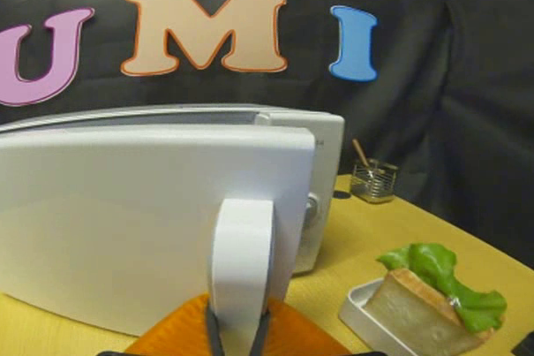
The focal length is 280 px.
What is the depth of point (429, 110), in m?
0.693
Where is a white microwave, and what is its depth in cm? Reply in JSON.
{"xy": [323, 139], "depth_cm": 25.1}
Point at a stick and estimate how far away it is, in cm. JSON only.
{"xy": [359, 152], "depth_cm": 62.1}
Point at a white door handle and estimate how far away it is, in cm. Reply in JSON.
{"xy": [241, 249], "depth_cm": 10.6}
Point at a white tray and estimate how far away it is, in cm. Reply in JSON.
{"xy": [372, 326], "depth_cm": 20.0}
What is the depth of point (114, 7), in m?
0.419
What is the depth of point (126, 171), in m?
0.123
